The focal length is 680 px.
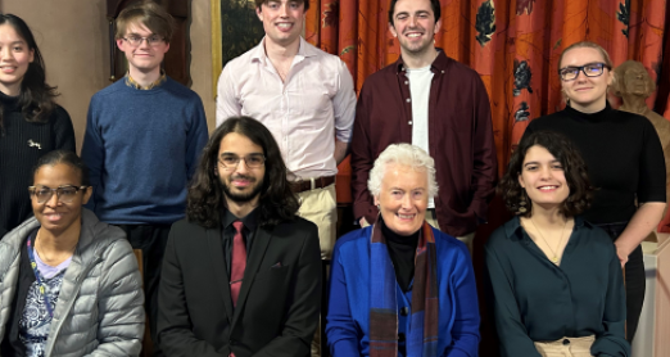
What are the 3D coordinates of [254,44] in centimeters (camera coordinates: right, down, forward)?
(-44, -73, 373)

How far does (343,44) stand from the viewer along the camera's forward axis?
3.28m

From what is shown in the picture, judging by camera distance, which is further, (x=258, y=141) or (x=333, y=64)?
(x=333, y=64)

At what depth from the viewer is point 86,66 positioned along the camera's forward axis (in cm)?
397

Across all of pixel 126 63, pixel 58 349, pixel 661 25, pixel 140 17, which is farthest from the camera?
pixel 126 63

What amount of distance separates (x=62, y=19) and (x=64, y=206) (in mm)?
2291

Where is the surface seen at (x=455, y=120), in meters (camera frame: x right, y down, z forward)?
(0.40, -0.20, 2.32)

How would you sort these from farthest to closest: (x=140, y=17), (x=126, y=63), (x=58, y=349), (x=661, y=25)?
1. (x=126, y=63)
2. (x=661, y=25)
3. (x=140, y=17)
4. (x=58, y=349)

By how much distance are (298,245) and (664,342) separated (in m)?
1.37

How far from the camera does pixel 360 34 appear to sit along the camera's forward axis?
3262 mm

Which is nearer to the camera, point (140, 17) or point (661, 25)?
point (140, 17)

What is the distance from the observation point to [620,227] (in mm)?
2153

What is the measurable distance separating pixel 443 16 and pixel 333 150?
0.98 m

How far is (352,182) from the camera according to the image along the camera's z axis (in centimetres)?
242

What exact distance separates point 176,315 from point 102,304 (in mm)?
208

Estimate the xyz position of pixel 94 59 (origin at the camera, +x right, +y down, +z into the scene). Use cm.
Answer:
(-143, -70, 402)

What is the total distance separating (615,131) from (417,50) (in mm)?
676

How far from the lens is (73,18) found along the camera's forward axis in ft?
12.7

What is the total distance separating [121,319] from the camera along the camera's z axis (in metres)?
1.87

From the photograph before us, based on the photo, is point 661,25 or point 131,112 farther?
point 661,25

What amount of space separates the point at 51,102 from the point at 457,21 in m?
1.71

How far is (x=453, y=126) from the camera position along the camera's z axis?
91.5 inches

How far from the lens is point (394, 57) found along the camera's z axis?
3.16m
